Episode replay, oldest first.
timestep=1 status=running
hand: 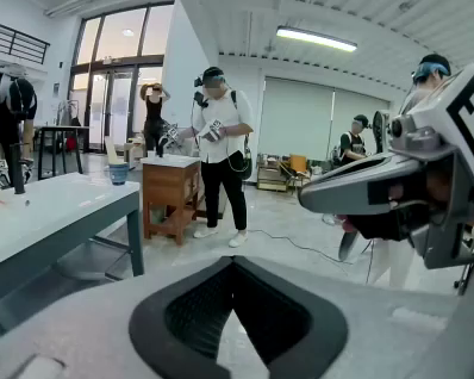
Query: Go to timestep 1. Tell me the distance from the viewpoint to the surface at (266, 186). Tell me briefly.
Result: It's 4.02m away.
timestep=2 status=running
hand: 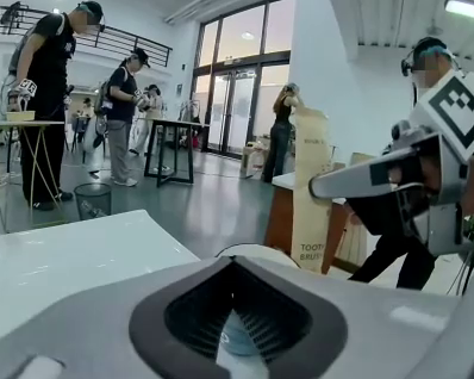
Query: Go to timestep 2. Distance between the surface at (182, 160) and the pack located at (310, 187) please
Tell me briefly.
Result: Best guess: 3.29m.
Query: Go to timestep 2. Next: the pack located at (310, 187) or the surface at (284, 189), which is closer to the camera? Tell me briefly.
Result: Pretty sure it's the pack located at (310, 187).
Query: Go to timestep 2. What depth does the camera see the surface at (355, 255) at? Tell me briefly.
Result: About 1.47m.
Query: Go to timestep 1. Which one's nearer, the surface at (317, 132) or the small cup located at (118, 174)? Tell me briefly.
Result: The small cup located at (118, 174) is nearer the lens.
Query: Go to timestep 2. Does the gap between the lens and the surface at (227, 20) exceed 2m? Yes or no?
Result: yes
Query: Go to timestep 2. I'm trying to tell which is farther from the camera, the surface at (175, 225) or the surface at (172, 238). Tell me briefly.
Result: It's the surface at (175, 225).
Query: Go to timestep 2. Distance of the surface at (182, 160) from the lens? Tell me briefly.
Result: That's 3.24m.
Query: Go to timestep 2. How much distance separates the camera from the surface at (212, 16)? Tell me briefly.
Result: Looks like 4.14m.
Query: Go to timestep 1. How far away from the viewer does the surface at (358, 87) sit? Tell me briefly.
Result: Around 3.45m.
